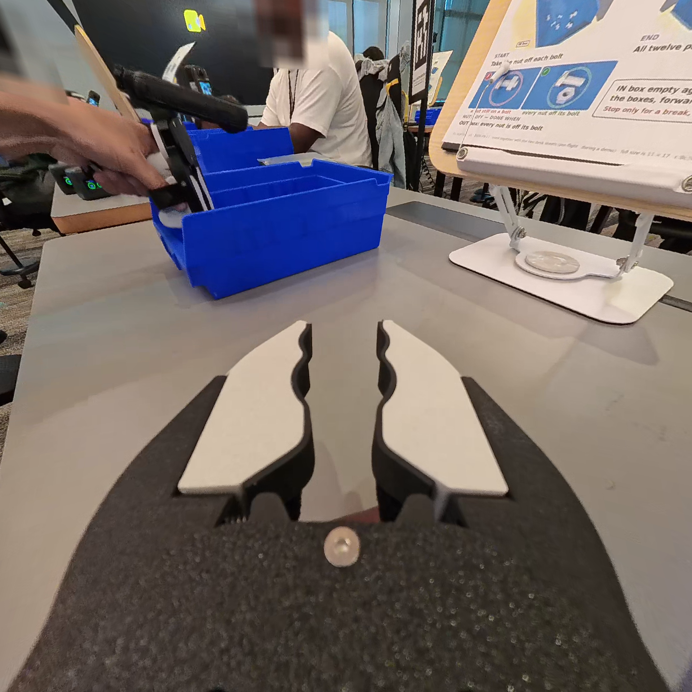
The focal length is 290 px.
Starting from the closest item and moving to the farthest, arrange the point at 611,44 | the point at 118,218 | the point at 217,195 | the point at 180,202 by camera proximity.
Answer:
the point at 611,44 < the point at 180,202 < the point at 217,195 < the point at 118,218

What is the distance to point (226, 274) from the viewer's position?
1.133ft

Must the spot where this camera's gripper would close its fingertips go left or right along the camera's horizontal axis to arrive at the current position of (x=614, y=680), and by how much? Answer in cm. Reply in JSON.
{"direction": "right", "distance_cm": 3.5}

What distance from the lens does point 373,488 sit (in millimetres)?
178

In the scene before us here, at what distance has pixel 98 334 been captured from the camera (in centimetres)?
30.8

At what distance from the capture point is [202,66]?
9.400 feet

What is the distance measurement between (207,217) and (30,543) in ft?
0.91

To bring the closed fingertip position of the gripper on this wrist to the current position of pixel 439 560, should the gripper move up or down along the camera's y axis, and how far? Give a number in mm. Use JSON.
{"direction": "down", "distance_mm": 45}

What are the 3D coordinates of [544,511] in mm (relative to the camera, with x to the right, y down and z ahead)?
(40, 33, 58)

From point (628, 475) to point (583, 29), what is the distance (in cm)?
37.3

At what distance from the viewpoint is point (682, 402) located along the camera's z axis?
0.22m

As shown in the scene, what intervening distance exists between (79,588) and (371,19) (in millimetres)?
6770

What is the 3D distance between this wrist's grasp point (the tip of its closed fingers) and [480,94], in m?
0.36

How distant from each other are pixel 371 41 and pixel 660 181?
6.47m

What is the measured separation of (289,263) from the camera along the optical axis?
388mm

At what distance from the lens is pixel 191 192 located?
35.4 centimetres

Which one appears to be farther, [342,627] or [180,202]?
[180,202]

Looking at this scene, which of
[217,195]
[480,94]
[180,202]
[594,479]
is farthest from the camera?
[217,195]

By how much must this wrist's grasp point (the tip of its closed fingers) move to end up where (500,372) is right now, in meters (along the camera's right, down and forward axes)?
(0.133, 0.033, 0.106)

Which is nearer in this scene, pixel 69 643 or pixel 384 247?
pixel 69 643

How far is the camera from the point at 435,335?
0.29 meters

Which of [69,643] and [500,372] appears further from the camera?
[500,372]

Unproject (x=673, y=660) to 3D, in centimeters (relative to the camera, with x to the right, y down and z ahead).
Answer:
(13.6, 13.0, 12.0)

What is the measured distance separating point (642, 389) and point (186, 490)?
317 mm

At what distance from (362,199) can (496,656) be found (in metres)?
0.43

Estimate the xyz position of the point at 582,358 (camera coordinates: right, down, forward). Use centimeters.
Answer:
(21.2, 1.1, 26.0)

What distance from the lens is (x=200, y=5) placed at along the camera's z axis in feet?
8.77
